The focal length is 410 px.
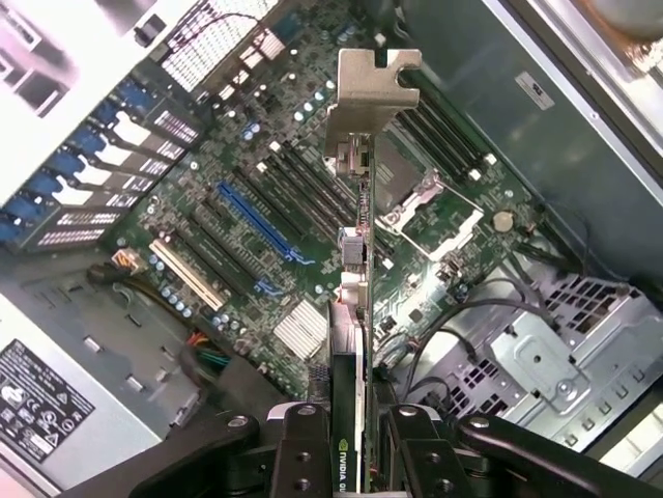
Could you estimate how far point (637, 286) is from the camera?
1.150 ft

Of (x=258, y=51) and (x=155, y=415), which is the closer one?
(x=155, y=415)

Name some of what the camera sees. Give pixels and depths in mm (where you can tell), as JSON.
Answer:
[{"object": "motherboard", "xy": [259, 198], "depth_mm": 376}, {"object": "gpu", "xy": [362, 312]}, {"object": "drive cage", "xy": [539, 362], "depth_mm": 324}]

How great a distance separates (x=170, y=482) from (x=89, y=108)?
0.733 feet

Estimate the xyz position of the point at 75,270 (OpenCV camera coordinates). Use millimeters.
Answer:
(-204, 13, 323)

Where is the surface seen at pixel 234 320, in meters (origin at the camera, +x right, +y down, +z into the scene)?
(-0.093, 0.064, 0.393)

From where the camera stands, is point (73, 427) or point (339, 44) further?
point (339, 44)

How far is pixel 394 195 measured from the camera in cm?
38.6

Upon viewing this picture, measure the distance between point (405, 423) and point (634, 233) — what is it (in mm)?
300

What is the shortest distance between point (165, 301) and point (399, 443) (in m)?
0.346

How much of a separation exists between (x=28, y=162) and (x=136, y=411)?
0.530 ft

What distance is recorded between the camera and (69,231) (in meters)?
0.315

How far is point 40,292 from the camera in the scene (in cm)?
27.0

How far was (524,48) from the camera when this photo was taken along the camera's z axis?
237 millimetres

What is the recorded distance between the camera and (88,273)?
0.325 metres

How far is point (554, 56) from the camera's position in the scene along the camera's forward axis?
235mm

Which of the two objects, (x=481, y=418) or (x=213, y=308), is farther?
(x=213, y=308)

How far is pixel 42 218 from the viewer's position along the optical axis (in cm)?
27.4
